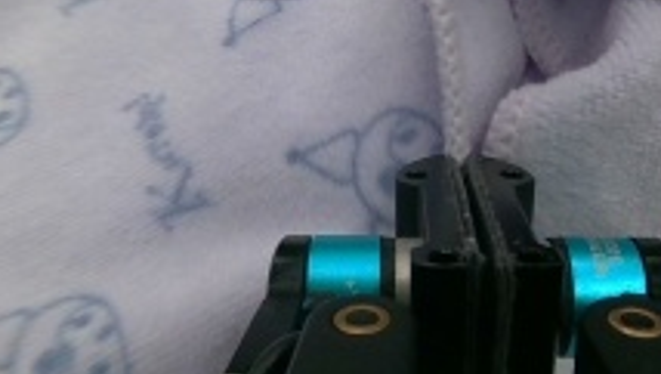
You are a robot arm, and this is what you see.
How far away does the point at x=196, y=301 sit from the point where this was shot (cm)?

9.6 centimetres

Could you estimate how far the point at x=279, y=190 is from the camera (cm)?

10.6 centimetres

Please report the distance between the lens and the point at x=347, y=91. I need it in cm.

11.7 centimetres

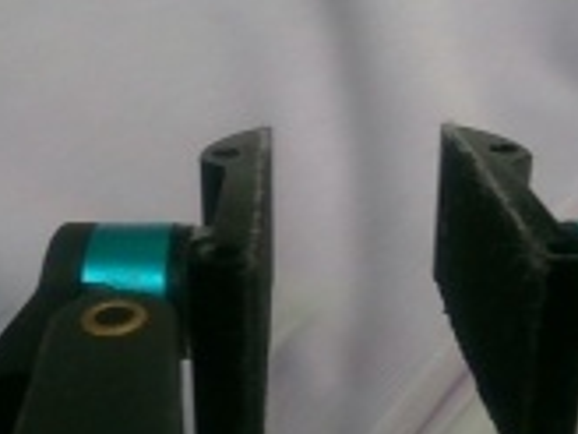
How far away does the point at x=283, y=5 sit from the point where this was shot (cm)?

24.4 centimetres

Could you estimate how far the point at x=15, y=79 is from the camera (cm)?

24.1 centimetres

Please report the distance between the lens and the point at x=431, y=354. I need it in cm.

16.9 centimetres

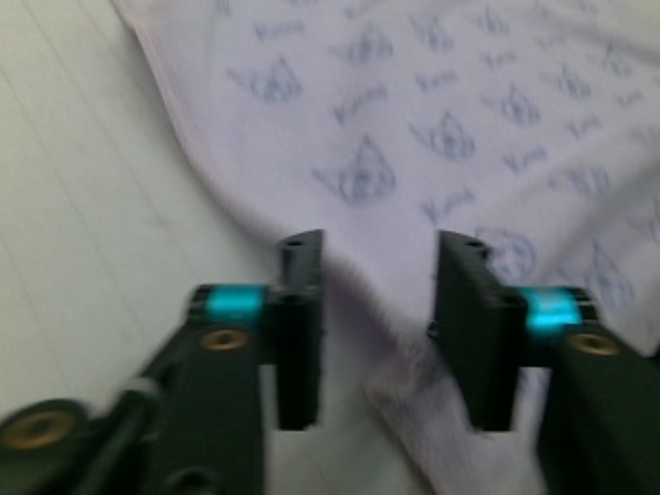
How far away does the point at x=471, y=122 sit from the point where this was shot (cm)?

19.6 centimetres

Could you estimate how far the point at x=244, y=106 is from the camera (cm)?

17.2 centimetres

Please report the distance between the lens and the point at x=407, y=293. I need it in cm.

13.0 centimetres

